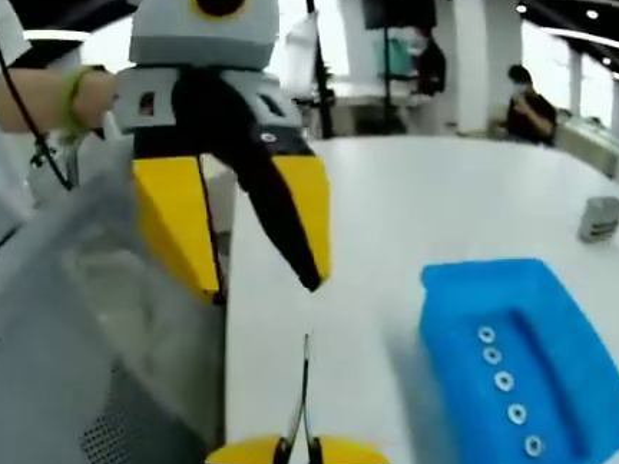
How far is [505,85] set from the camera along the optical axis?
2.908m

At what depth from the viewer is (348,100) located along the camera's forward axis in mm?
1977

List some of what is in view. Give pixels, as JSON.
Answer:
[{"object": "thin tweezers", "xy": [303, 383]}]

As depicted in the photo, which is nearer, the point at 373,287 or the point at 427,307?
the point at 427,307

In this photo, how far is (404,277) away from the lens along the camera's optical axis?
28.1 cm

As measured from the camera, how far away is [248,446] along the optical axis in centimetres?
7.7

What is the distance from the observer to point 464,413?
5.27 inches

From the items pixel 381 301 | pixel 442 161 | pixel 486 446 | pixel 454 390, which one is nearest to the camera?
pixel 486 446

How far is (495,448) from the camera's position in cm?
9.5

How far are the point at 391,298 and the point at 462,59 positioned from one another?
4184 millimetres

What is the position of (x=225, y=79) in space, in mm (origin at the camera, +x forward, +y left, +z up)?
(140, 41, 81)

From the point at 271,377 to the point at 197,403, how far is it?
2.61 inches

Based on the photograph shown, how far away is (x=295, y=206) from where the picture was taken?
0.343 ft

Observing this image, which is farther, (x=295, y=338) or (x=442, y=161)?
(x=442, y=161)

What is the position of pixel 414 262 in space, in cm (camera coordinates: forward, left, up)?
(29.8, -10.8, -2.9)

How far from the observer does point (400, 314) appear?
0.239 metres

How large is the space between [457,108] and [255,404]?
14.426ft

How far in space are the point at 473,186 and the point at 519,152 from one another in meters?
0.449
